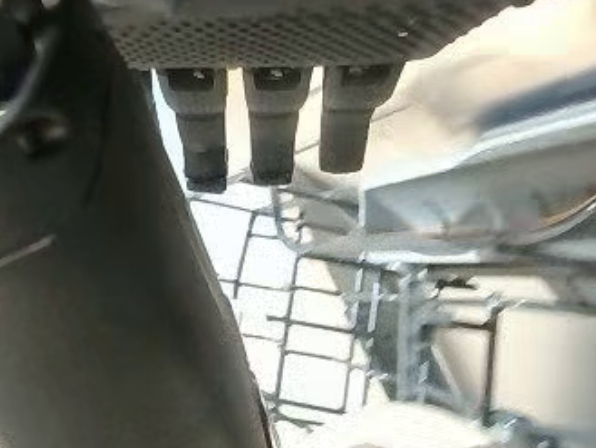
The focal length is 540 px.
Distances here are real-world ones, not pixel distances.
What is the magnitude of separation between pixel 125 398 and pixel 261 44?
51 millimetres

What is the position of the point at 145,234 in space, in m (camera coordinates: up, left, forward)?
(-0.001, 0.018, 0.062)

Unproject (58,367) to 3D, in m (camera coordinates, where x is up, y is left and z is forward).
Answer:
(-0.017, 0.028, 0.060)

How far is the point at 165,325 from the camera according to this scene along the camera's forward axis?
6.5 centimetres

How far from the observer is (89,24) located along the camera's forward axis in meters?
0.055

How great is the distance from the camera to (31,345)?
0.058 metres

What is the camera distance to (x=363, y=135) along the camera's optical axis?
0.451ft

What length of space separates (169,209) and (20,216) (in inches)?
0.75

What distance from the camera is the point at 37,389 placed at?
6.1cm

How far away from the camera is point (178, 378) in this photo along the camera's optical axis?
0.068 metres

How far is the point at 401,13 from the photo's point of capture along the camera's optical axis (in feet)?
0.231

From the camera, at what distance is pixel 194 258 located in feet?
0.238

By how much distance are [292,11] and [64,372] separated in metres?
0.050

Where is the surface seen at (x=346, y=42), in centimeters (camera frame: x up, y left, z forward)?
(2.4, -0.6, 7.7)

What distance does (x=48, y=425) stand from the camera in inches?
2.52
